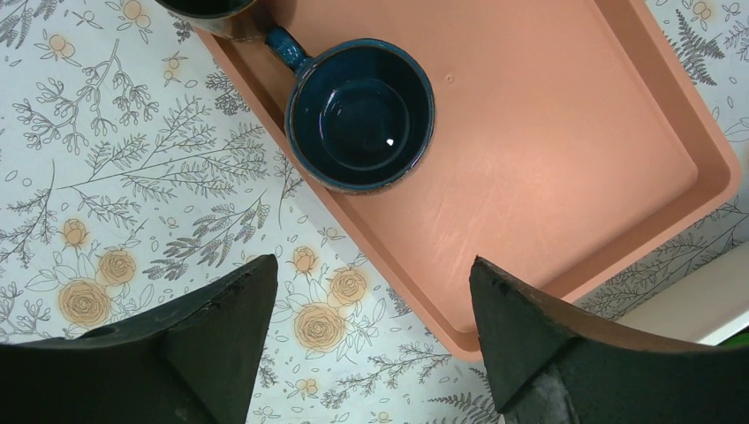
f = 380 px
How far is the pink tray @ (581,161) laterally from where the fingertips are?

146 millimetres to the right.

Is the dark blue mug within a radius of 60 millimetres around the gripper fingertips?

No.

How far forward, along the gripper's axis, is the pink tray from the tips of the jaws?

118 millimetres.

